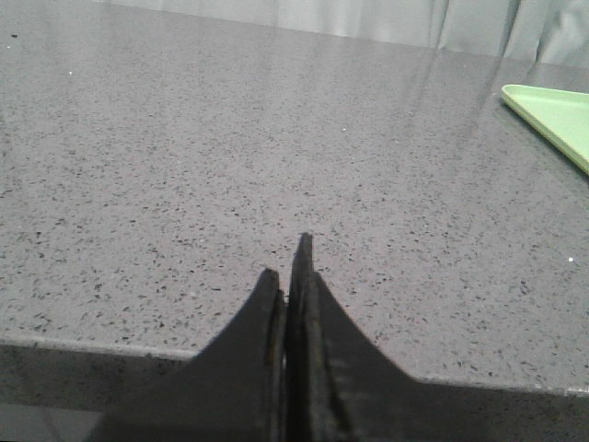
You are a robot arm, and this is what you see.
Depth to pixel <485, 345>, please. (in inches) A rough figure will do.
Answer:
8
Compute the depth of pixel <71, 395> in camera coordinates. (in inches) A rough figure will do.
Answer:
7
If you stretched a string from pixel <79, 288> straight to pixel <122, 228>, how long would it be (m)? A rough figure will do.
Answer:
0.04
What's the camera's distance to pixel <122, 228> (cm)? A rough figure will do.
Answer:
23
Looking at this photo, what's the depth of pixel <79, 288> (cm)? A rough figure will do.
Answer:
19
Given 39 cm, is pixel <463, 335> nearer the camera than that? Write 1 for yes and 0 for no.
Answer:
1
